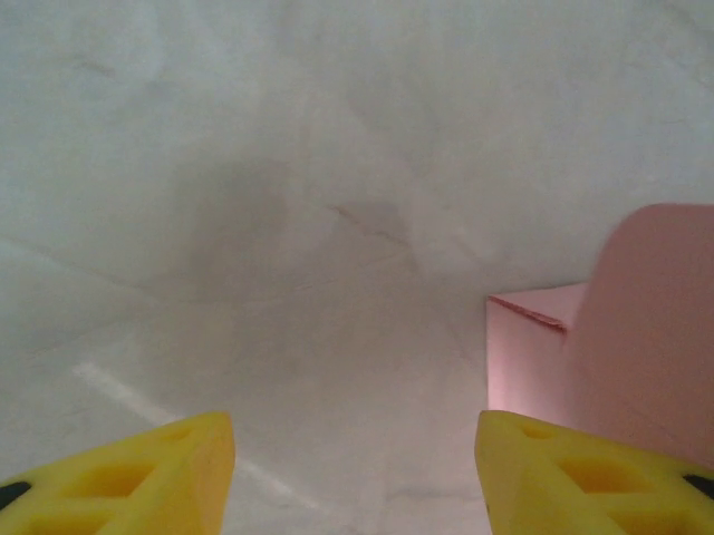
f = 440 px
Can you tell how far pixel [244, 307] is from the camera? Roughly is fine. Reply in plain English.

Looks like 5 inches.

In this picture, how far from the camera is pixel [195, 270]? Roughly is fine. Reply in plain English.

It's roughly 5 inches from the lens.

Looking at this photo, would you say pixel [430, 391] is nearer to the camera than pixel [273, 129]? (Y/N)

N.

